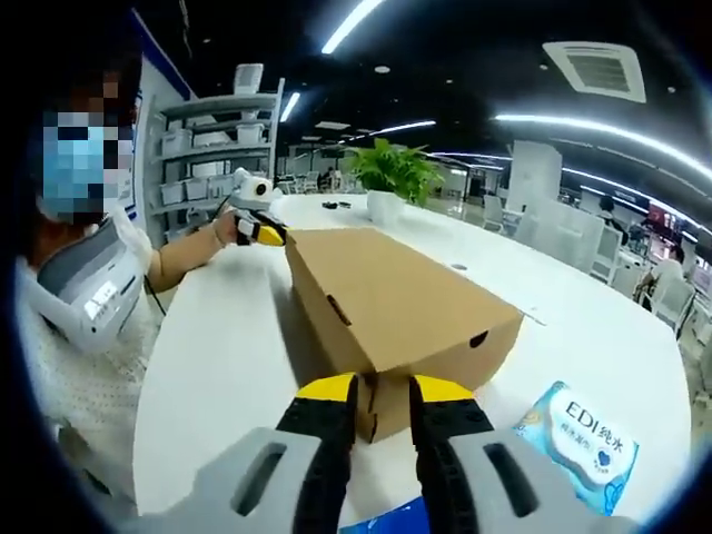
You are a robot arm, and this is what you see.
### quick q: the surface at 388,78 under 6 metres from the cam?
yes

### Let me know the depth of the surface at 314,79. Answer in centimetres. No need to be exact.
277 centimetres

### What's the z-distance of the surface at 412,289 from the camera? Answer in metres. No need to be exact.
0.20 metres

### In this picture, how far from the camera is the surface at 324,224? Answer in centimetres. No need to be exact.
81 centimetres

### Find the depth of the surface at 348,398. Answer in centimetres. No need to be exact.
8 centimetres

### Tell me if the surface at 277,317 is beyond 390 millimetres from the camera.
no

